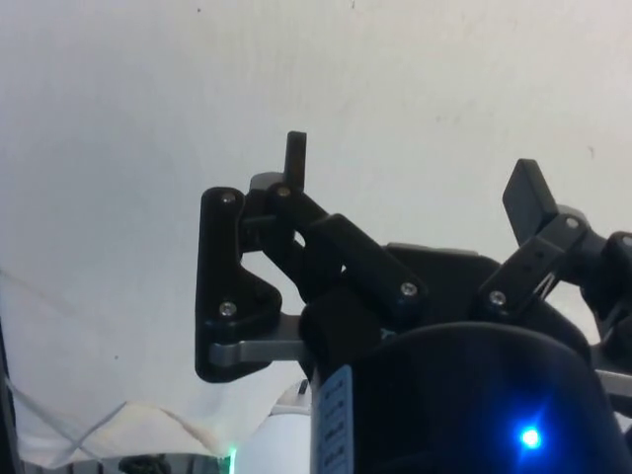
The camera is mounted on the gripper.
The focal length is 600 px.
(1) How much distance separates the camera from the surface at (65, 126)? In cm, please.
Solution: Maybe 51.0 centimeters.
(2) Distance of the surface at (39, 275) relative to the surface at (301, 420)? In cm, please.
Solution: Looks like 35.6 centimeters.
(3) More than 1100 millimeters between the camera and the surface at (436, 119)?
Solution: no
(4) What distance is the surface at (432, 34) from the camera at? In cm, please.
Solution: I'd say 47.1 centimeters.
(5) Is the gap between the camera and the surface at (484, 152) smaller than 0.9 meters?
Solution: yes
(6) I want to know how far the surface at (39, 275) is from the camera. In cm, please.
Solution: The surface at (39, 275) sits about 60.7 centimeters away.
